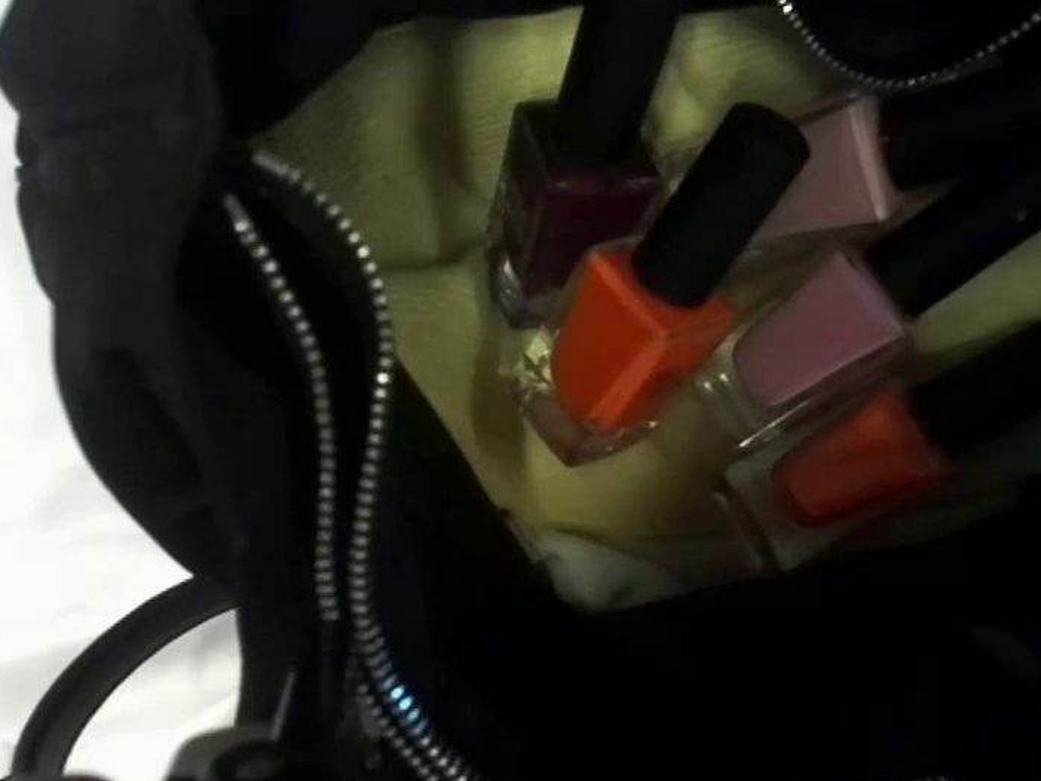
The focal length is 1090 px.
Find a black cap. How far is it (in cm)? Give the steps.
Pixel: (755, 155)
Endpoints: (682, 180), (755, 231)
Span in pixels = sqrt((755 - 682)^2 + (231 - 180)^2) = 89 px
True span: about 1.7 cm
Depth = focal length * true span / span in pixels = 1090 * 1.7 / 89 = 20.8 cm
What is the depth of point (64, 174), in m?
0.14
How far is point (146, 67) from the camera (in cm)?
13.0
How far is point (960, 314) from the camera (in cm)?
24.4
